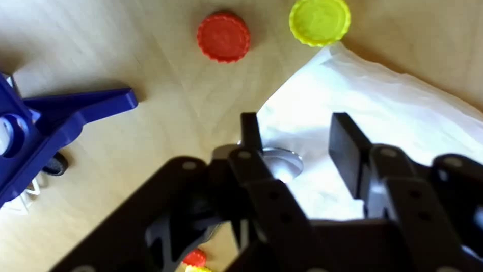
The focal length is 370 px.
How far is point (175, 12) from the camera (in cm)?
22.4
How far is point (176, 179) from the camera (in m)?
0.11
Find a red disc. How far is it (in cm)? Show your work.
Pixel: (224, 38)
Opposite edges: (196, 37), (250, 37)
Size in pixels = 250 − 196 = 54 px
Physical size ≈ 3.2 cm
Depth = focal length × physical size ÷ size in pixels = 370 × 3.2 ÷ 54 = 21.9 cm
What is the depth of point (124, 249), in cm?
8.5
